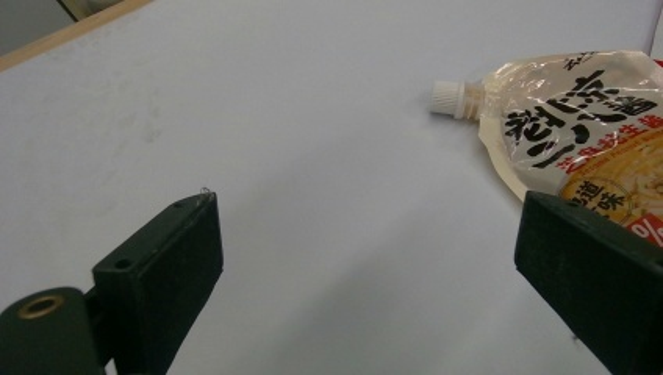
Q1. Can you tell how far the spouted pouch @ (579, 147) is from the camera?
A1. 0.155 m.

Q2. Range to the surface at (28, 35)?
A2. 1.034 m.

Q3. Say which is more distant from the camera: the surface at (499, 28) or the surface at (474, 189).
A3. The surface at (499, 28).

